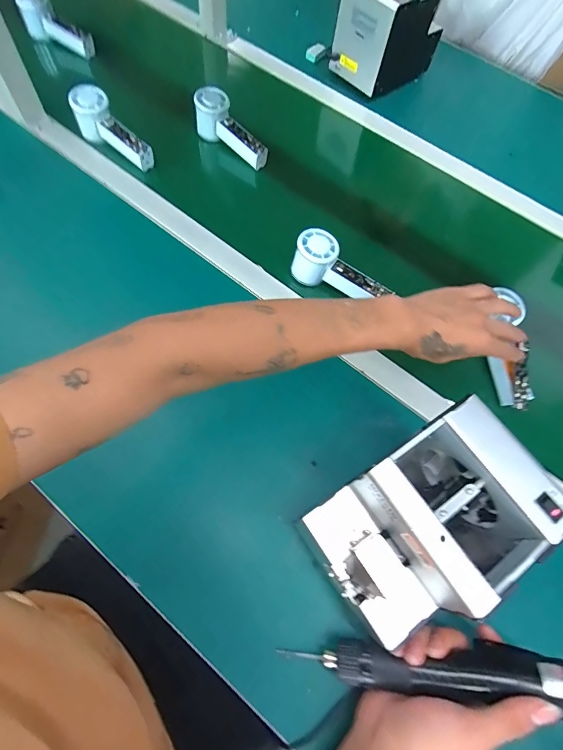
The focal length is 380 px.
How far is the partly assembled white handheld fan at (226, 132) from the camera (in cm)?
63.4
